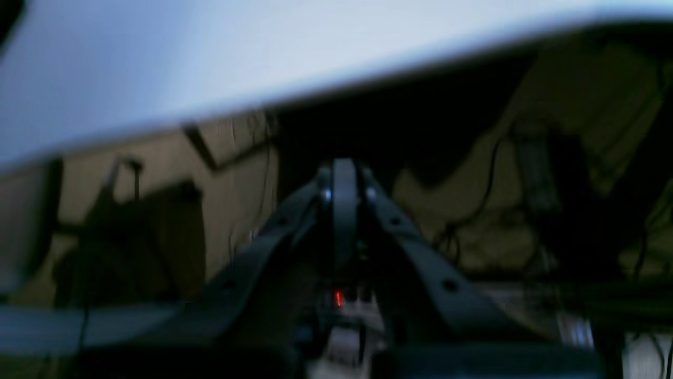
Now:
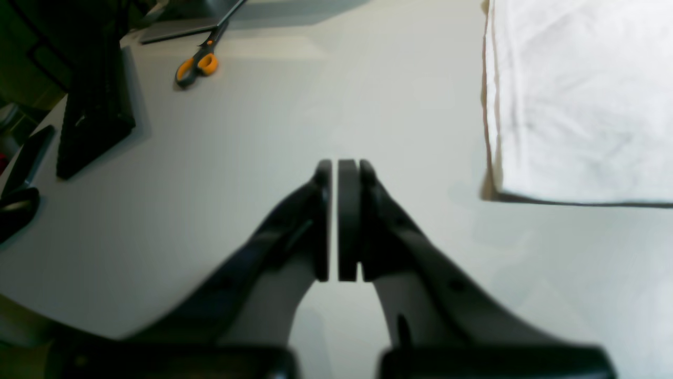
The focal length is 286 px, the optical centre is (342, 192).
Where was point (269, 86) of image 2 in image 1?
out of view
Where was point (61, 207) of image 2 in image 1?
out of view
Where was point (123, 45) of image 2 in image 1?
out of view
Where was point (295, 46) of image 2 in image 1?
out of view
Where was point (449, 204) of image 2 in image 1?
out of view
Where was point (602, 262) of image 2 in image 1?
out of view
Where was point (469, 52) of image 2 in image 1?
out of view
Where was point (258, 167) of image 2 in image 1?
out of view
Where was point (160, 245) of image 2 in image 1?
[31, 76]
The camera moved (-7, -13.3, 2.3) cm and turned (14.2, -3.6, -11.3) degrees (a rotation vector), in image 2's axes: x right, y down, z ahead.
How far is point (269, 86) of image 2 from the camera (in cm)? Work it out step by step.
Same point in image 1: out of view, so can't triangulate
Estimated depth ≈ 34.1 cm
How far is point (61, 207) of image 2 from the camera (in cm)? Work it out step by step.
Same point in image 1: out of view, so can't triangulate
Estimated depth ≈ 31.9 cm
